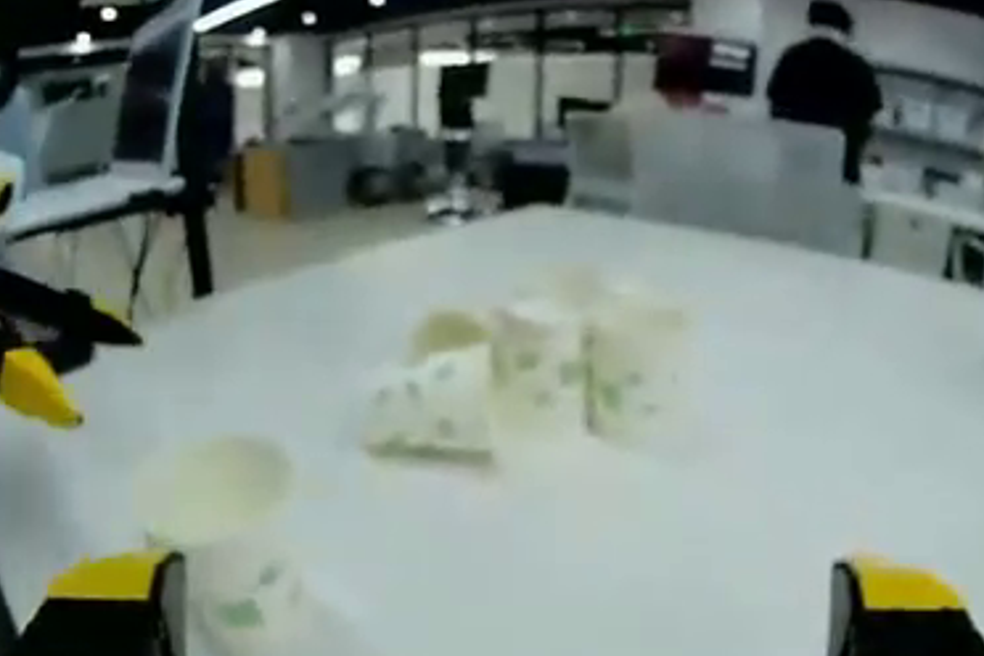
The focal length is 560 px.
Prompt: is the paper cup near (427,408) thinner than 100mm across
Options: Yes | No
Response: Yes

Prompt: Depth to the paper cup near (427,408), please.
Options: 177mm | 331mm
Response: 331mm

